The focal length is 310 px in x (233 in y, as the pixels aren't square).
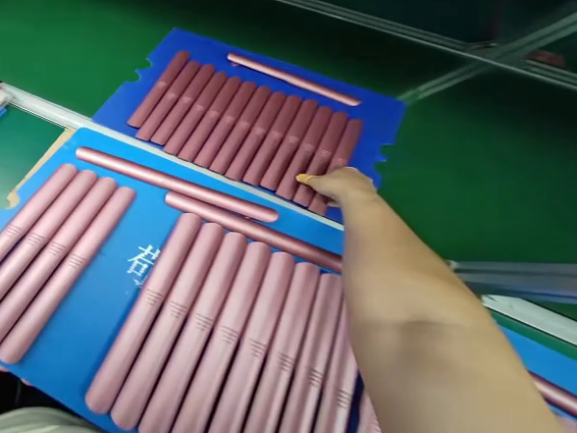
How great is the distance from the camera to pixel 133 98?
1.621 ft

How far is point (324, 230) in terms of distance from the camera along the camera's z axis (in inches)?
19.04

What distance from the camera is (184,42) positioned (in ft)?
1.89

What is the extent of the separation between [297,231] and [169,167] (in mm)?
179

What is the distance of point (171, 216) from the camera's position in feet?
1.33

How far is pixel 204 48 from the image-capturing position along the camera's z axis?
0.59 m

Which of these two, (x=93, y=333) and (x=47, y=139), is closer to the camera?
(x=93, y=333)

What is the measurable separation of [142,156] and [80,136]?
0.10 m

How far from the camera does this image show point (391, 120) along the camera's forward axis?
772 mm

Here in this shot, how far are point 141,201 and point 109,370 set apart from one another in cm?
23.3

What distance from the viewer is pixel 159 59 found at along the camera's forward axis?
0.55 metres

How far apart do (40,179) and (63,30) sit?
47.4cm

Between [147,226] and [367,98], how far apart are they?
0.57 m

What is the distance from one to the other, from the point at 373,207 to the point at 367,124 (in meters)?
0.36

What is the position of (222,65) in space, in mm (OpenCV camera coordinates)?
(-80, -378, 607)

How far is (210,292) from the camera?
401 millimetres

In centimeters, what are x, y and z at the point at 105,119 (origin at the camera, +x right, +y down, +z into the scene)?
(-25.5, -20.5, 45.9)

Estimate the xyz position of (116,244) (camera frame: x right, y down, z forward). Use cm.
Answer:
(-17.6, 5.8, 36.3)

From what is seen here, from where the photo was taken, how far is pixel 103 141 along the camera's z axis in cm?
38.0
